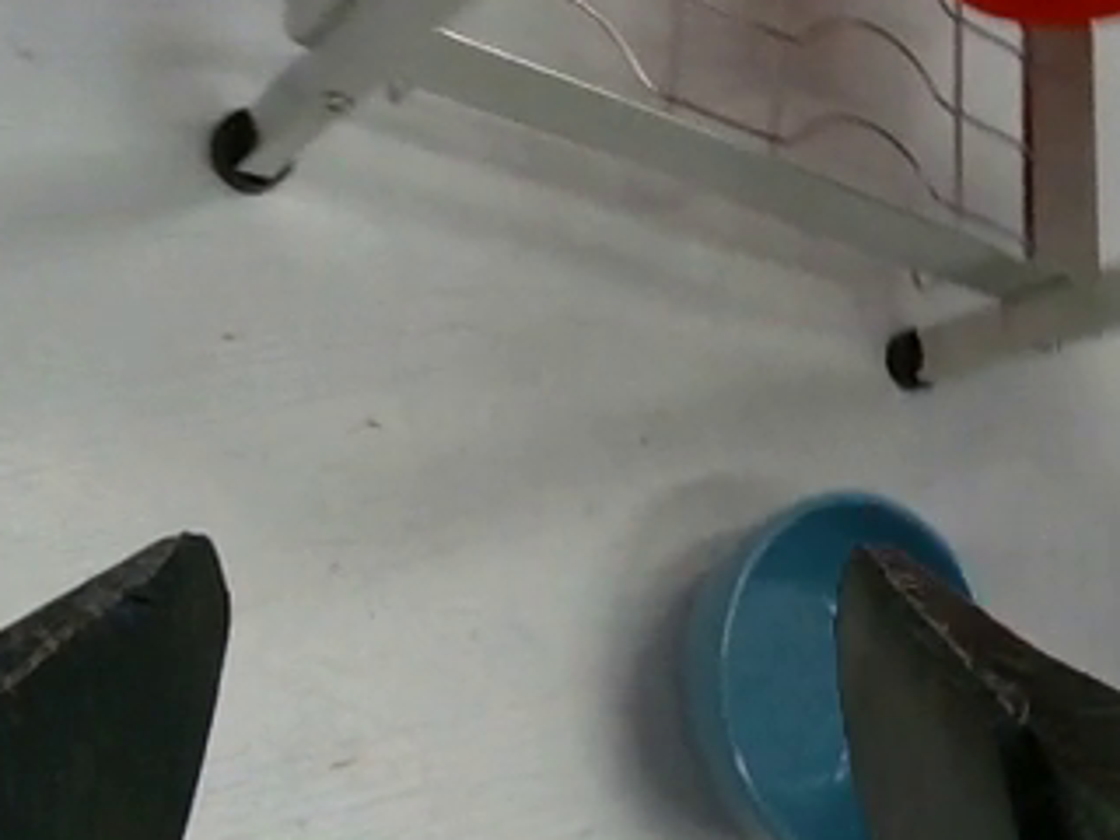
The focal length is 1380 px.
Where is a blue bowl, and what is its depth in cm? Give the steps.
Position in the image: (789, 568)
Edge pixels: (749, 828), (865, 498)
Size in the image = sqrt((865 - 749)^2 + (828 - 498)^2) = 350 px
True size: about 11.0 cm
Depth = focal length * true size / size in the image = 1380 * 11.0 / 350 = 43.4 cm
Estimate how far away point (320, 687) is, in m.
0.368
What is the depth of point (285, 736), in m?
0.360
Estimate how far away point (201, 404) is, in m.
0.364
